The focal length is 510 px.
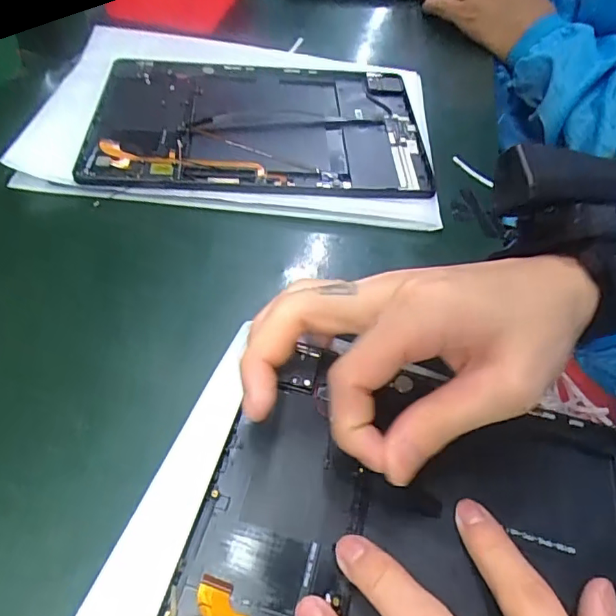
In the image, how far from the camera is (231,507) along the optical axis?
0.219 metres

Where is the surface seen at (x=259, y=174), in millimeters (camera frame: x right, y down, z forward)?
(-32, -89, 343)

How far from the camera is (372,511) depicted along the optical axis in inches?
8.83

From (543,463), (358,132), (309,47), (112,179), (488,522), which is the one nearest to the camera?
(488,522)

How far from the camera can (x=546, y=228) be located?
0.234 metres

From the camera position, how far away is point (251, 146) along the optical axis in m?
0.360

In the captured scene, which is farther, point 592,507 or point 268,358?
point 592,507

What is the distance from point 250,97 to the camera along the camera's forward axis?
0.396 m

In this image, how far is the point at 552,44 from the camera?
0.491 m

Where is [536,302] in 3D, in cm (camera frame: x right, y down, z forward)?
(9.2, -0.2, 20.8)

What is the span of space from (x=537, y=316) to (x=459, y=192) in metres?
0.184

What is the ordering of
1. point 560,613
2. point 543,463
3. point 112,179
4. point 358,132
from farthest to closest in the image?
point 358,132 → point 112,179 → point 543,463 → point 560,613

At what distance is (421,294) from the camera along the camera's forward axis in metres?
0.197

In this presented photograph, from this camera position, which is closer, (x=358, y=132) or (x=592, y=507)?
(x=592, y=507)

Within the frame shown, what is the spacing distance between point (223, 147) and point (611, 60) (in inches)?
14.60

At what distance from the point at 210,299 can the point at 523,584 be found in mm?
200

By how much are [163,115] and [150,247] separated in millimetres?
124

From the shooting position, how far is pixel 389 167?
36.3cm

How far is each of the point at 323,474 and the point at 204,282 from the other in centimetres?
13.0

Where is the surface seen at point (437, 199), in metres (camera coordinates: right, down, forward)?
(0.087, -0.073, 0.347)

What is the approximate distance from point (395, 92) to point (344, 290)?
0.268m

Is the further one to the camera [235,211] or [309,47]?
[309,47]

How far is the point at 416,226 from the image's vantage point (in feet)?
1.115
